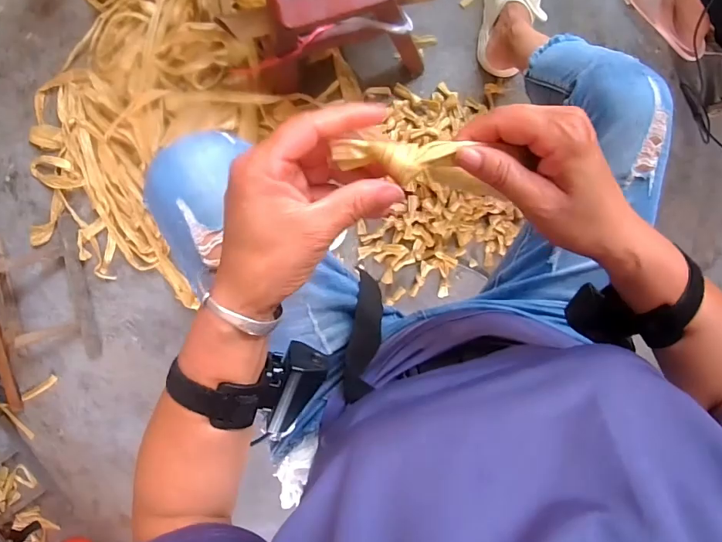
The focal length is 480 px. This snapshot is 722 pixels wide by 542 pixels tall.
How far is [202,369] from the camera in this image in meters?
0.28

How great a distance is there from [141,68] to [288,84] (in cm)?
29.6

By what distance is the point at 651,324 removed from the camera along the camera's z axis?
281mm

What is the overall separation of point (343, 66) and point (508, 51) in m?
0.30

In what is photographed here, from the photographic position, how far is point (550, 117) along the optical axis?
0.23 meters

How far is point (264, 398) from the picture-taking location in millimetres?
317

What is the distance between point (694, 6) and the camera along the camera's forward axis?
1.901 feet

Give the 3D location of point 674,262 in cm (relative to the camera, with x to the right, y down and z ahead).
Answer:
(20.3, -0.4, 25.7)

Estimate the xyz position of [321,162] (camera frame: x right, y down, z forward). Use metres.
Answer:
(-0.024, -0.066, 0.283)

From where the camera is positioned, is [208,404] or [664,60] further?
[664,60]

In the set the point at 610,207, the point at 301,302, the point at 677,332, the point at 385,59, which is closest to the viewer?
the point at 610,207

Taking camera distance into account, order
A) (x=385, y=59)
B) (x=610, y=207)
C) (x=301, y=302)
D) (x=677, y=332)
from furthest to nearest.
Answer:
(x=385, y=59)
(x=301, y=302)
(x=677, y=332)
(x=610, y=207)

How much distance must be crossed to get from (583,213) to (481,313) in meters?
0.20

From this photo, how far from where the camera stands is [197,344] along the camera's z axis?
0.891ft

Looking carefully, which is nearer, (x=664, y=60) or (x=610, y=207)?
(x=610, y=207)

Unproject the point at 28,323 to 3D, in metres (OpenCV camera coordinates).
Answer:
(-0.833, 0.142, 0.979)

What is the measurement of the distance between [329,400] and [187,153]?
256 millimetres

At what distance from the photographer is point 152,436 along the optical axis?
29.4 cm

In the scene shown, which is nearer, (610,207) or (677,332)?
(610,207)

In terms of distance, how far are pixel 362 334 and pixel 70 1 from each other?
3.282 ft

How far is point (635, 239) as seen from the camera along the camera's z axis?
25.1cm

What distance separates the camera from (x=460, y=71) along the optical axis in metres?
0.82

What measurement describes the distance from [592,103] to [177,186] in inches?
15.78
